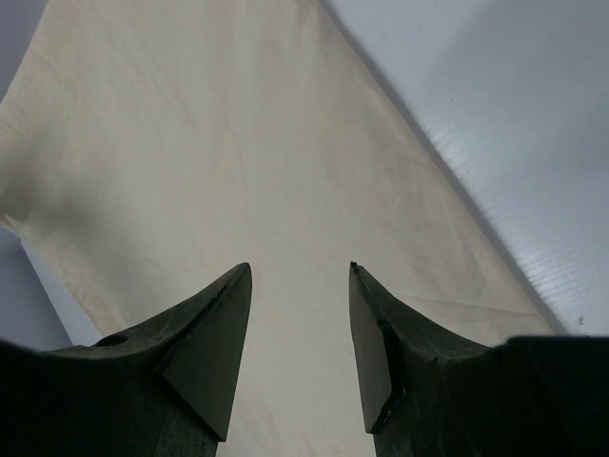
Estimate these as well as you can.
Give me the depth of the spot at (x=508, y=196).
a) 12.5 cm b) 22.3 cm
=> b)
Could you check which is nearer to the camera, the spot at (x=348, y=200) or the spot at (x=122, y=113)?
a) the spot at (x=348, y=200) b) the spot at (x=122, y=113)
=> a)
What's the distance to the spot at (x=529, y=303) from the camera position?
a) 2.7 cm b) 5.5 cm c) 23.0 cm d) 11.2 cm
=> c)
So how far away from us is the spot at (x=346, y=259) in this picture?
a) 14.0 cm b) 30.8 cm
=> b)
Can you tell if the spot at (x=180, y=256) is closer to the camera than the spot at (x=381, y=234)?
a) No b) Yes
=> a)
